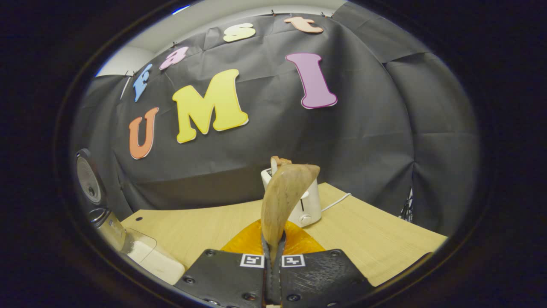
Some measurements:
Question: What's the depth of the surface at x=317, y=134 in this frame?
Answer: 528mm

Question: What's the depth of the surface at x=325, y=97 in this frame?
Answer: 475mm

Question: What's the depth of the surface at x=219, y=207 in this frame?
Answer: 569mm

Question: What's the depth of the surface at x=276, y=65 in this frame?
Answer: 461mm

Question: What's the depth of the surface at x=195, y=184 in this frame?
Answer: 568mm

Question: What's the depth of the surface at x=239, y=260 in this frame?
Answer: 64mm

